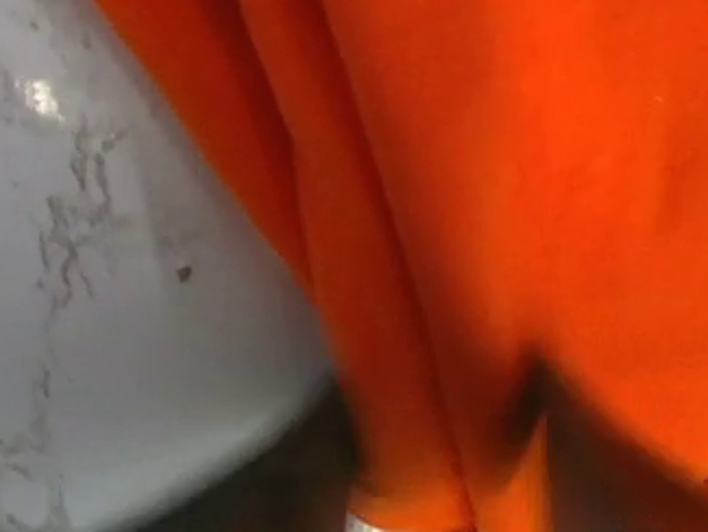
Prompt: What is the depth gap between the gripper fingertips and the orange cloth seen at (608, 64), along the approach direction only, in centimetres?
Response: Approximately 2.7 cm.

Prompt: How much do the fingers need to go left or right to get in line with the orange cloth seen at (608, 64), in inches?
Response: Probably 1.0 in to the right.

